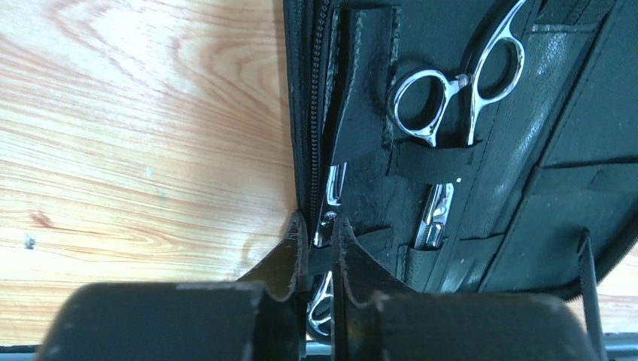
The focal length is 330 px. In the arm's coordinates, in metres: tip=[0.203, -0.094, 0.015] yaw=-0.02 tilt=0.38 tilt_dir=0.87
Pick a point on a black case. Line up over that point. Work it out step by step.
Black case: at (545, 171)
Going straight down, the gripper lands at: (318, 211)
Error right in the image ≈ 0.125 m
Error up in the image ≈ 0.008 m
Image right, in the arm's axes = (cos(yaw), sin(yaw)) = (cos(-0.02), sin(-0.02)) = (1.000, -0.020)
Image up, in the arm's axes = (-sin(yaw), cos(yaw)) = (0.020, 1.000)
Move = error right · image right + error up · image up = 0.125 · (1.000, -0.020) + 0.008 · (0.020, 1.000) = (0.125, 0.005) m
Goal = tip + move = (0.203, -0.094) + (0.125, 0.005) = (0.328, -0.089) m
Distance to move = √(0.125² + 0.005²) = 0.125 m
Lined up before the move (within 0.02 m)? 0.125 ≥ 0.02, so no
